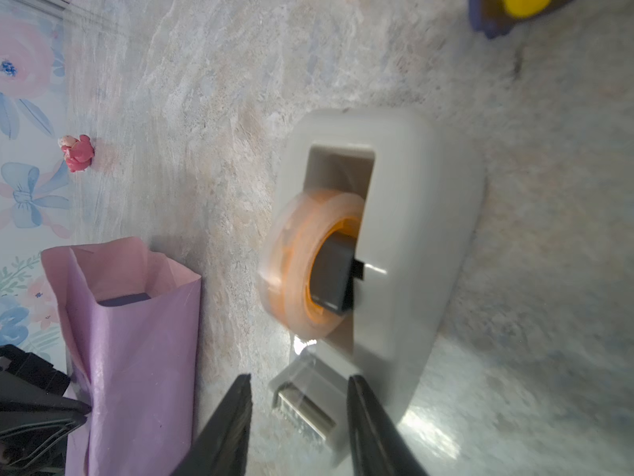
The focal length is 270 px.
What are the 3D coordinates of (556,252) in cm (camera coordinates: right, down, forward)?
(7.5, 0.4, 8.9)

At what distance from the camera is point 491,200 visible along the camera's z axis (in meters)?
0.10

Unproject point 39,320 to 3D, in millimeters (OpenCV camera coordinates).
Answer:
(-733, 204, 654)

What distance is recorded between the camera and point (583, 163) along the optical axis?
0.08 meters

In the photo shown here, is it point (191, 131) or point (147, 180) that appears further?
point (147, 180)

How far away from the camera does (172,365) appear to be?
0.690 ft

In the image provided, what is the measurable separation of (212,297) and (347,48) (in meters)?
0.19

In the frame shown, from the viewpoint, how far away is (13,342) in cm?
62.3

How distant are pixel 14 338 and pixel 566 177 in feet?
3.38

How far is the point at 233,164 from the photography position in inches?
7.46

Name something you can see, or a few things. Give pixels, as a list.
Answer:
- gift box (124, 300)
- clear roll (289, 256)

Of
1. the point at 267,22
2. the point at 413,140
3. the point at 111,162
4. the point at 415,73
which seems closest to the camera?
the point at 413,140

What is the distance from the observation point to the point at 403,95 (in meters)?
0.11

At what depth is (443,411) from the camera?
0.368 ft

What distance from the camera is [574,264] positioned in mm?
87

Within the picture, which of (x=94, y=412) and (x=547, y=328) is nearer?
(x=547, y=328)

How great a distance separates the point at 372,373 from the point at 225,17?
0.745 feet

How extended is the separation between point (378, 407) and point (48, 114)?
87.6 cm
